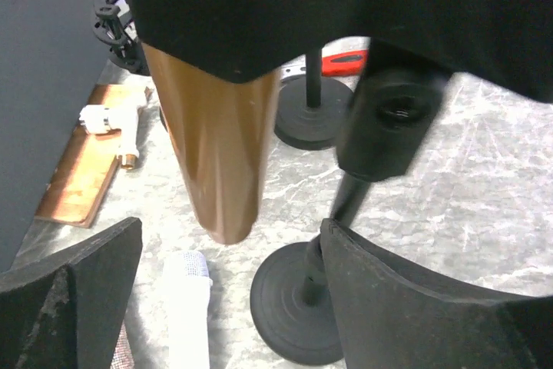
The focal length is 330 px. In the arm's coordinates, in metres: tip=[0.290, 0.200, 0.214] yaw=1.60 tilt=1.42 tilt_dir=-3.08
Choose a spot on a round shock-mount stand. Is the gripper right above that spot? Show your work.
Round shock-mount stand: at (314, 96)
Spot straight below the gripper: (280, 309)
Gap right in the image ≈ 0.057 m
Gap up in the image ≈ 0.227 m
Image right, in the arm's axes = (cos(yaw), sin(yaw)) = (cos(1.60), sin(1.60)) = (-0.029, 1.000)
Image up, in the arm's axes = (-sin(yaw), cos(yaw)) = (-1.000, -0.029)
Move = gap right · image right + gap up · image up = 0.057 · (-0.029, 1.000) + 0.227 · (-1.000, -0.029) = (-0.229, 0.050) m
Goal = tip + move = (0.290, 0.200) + (-0.229, 0.050) = (0.061, 0.250) m
Distance to move = √((-0.229)² + 0.050²) = 0.234 m
Lined up (within 0.02 m)? 0.234 ≥ 0.02, so no
